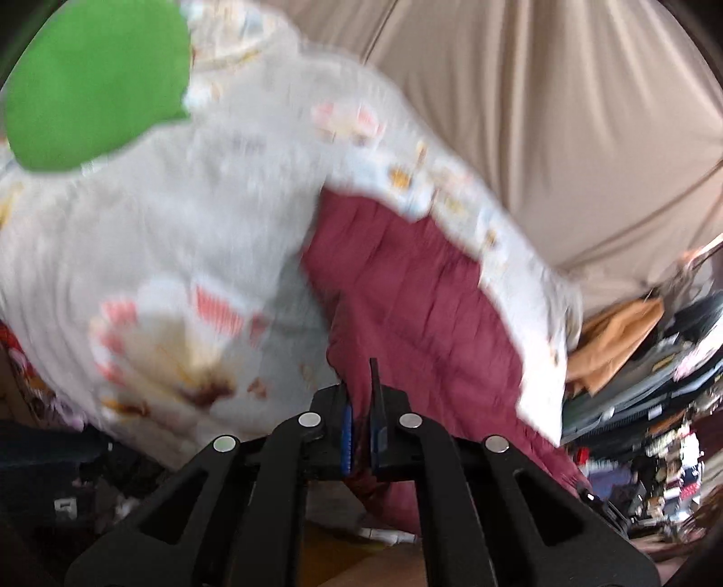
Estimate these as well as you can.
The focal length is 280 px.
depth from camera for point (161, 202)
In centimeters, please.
26.4
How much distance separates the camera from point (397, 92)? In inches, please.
23.7
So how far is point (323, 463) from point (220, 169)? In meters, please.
0.409
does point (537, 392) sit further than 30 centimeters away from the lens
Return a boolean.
True
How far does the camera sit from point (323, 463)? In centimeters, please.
6.8
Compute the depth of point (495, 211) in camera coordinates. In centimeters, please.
81.2
